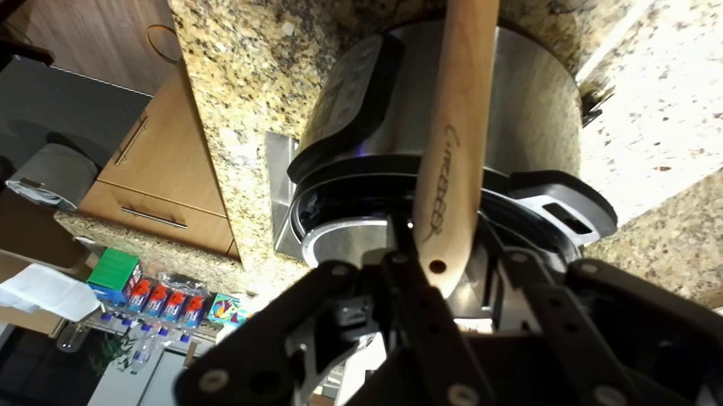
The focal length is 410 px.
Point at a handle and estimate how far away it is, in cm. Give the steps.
Location: (448, 192)
Opposite edges: (428, 143), (485, 150)
Apparent span = √((485 − 428)² + (150 − 143)²) = 57 px
True span ≈ 2.2 cm
Depth = focal length × true span / apparent span = 410 × 2.2 / 57 = 15.8 cm
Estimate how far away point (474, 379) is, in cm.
7.3
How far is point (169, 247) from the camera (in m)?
1.224
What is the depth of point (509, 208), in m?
0.254
